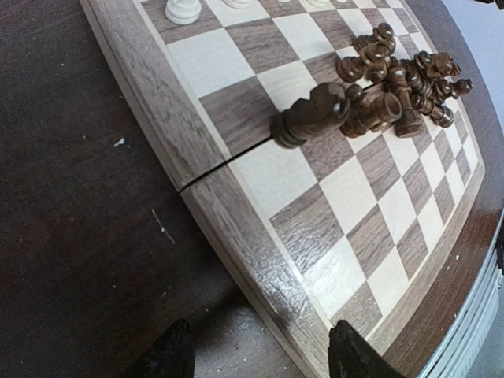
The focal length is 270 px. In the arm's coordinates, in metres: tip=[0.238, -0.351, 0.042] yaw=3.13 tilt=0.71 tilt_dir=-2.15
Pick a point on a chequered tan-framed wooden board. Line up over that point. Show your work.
Chequered tan-framed wooden board: at (333, 228)
Where the gripper would land: (233, 312)
Offset right in the image ≈ 0.040 m
Offset up in the image ≈ 0.042 m
Image right, in the arm's axes = (cos(yaw), sin(yaw)) = (cos(3.13), sin(3.13)) = (-1.000, 0.012)
Image up, in the arm's axes = (-sin(yaw), cos(yaw)) = (-0.012, -1.000)
Move = offset right * image right + offset up * image up = 0.040 * (-1.000, 0.012) + 0.042 * (-0.012, -1.000) = (-0.041, -0.042) m
Goal = tip + move = (0.238, -0.351) + (-0.041, -0.042) = (0.197, -0.393) m
Length of the move = sqrt((-0.041)^2 + (-0.042)^2) = 0.059 m
Lined up before moving (within 0.02 m)? 0.059 >= 0.02, so no
